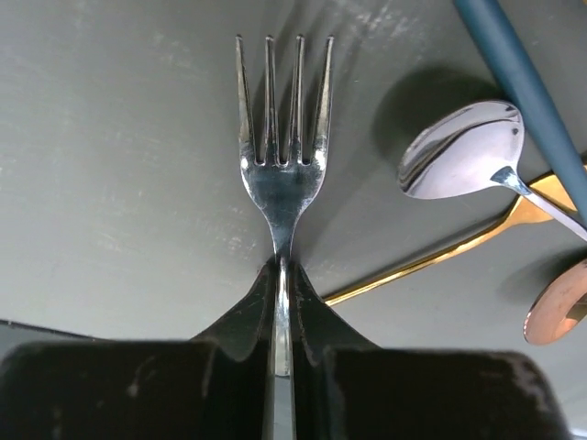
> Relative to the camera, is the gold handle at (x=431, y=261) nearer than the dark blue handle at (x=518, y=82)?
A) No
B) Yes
A
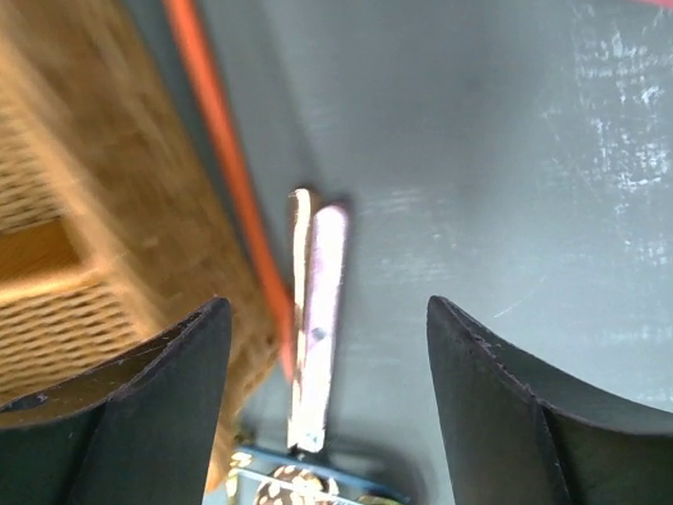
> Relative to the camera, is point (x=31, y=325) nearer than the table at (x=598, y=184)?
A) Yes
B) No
B
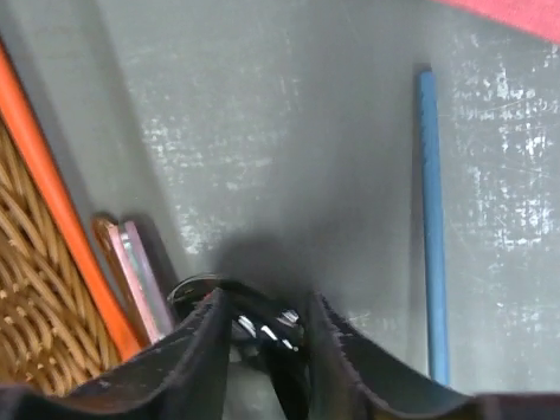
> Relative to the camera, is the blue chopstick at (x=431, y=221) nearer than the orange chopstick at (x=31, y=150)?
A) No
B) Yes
B
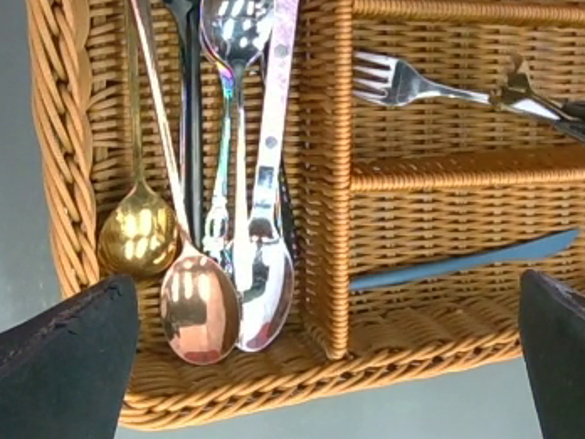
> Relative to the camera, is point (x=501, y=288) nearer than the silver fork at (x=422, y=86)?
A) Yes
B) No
B
